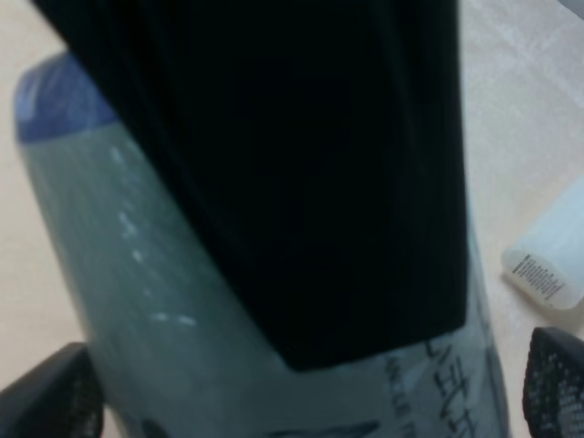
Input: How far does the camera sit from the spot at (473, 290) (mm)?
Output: 346
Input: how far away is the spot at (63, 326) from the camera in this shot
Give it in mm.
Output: 342
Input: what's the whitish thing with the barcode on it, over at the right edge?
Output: a white tube or cylinder
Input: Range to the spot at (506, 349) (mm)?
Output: 340
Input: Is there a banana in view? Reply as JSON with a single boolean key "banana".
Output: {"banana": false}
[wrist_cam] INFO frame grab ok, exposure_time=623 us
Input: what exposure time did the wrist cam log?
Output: The wrist cam logged an exposure time of 623 us.
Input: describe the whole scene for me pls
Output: A close-up view shows a blurry grey-green package with some printed lettering, partly covered by a large black shape coming down from the top. It's over a pale, beige-grey surface, with a whitish cylindrical item at the right. Dark gripper parts show at the lower left and lower right corners.
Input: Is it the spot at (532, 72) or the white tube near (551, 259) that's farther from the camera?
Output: spot at (532, 72)
